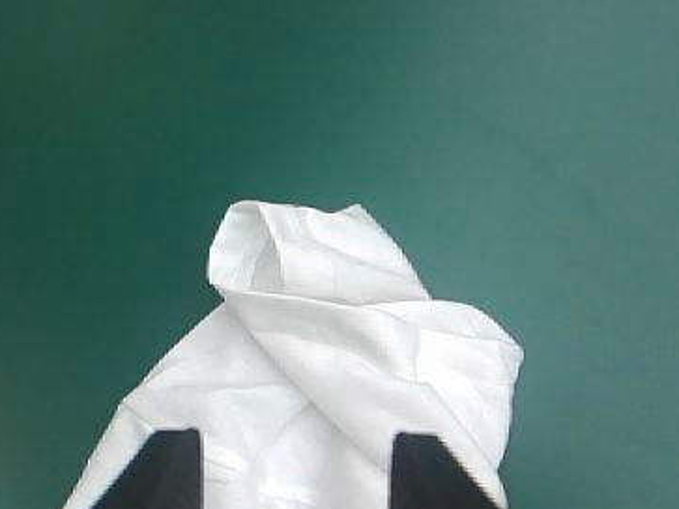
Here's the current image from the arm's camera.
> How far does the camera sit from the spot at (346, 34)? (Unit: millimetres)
The spot at (346, 34) sits about 411 mm away.
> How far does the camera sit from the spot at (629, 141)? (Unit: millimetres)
The spot at (629, 141) sits about 379 mm away.
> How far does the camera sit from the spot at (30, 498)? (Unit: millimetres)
The spot at (30, 498) sits about 381 mm away.
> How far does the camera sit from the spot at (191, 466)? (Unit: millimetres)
The spot at (191, 466) sits about 109 mm away.
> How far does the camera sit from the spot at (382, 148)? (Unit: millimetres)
The spot at (382, 148) sits about 395 mm away.
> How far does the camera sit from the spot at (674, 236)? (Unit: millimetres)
The spot at (674, 236) sits about 367 mm away.
